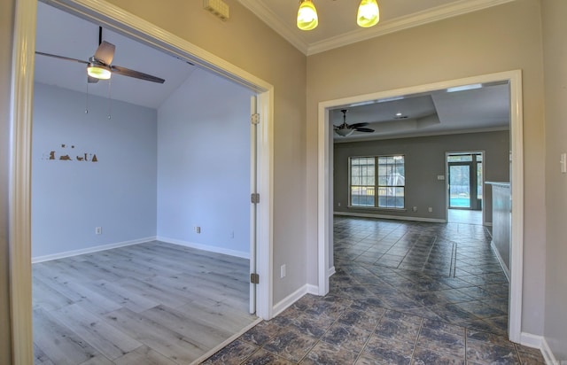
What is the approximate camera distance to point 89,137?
481cm

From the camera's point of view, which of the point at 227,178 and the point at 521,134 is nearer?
the point at 521,134

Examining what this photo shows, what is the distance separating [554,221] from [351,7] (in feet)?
7.30

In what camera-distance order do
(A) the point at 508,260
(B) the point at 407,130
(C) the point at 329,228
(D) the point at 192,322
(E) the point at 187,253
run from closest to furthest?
(D) the point at 192,322
(C) the point at 329,228
(A) the point at 508,260
(E) the point at 187,253
(B) the point at 407,130

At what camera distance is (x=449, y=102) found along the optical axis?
4875mm

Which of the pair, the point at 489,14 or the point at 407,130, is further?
the point at 407,130

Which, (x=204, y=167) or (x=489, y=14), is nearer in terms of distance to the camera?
(x=489, y=14)

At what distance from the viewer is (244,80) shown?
2252mm

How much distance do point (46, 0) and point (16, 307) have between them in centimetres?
128

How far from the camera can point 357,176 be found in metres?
9.70

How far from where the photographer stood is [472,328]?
2318 mm

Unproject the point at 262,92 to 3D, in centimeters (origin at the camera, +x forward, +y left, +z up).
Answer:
(250, 19, 83)

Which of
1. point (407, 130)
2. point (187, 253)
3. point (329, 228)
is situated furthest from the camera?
point (407, 130)

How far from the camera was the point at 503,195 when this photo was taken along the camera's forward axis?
4.27 m

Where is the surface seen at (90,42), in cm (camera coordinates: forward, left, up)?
(385, 274, 200)

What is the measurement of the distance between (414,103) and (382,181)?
3.92 m

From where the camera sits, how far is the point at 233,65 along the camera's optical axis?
7.03ft

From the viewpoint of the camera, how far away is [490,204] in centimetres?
759

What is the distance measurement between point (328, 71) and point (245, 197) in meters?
2.41

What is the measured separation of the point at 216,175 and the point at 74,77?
2726 millimetres

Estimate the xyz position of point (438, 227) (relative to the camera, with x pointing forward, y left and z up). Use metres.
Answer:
(7.33, -4.22, -1.21)

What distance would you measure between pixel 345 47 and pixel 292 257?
2.28m

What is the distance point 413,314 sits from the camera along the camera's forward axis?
101 inches
